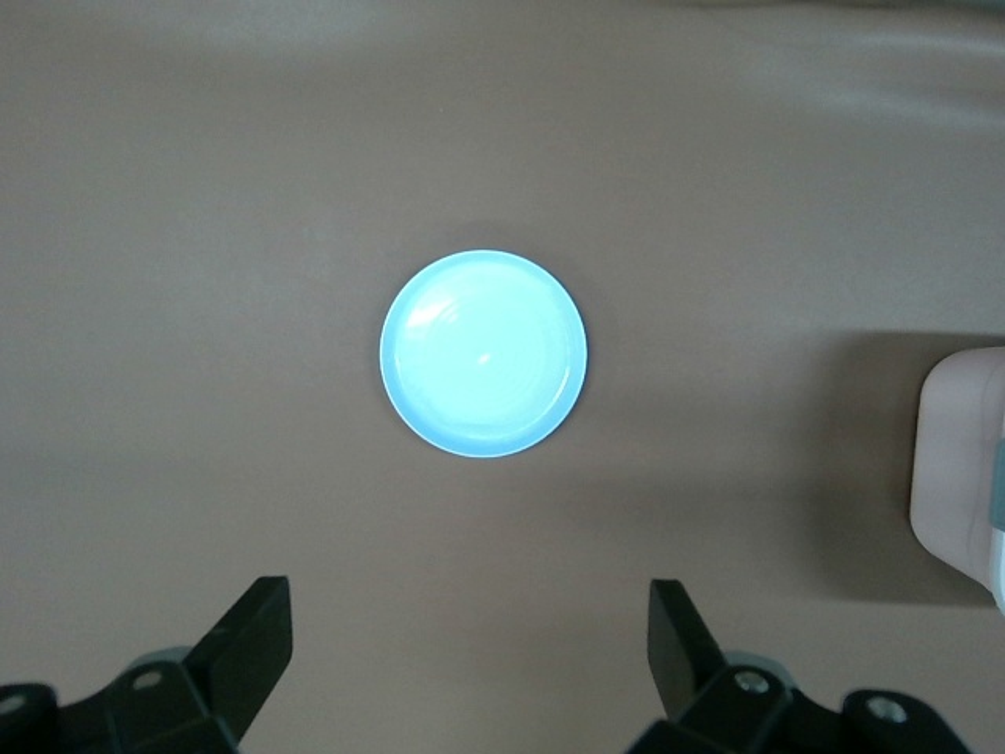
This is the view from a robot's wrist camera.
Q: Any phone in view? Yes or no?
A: no
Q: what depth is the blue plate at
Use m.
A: 0.558 metres
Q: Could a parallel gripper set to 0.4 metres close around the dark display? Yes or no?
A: not in this picture
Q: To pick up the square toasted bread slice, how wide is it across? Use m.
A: not found
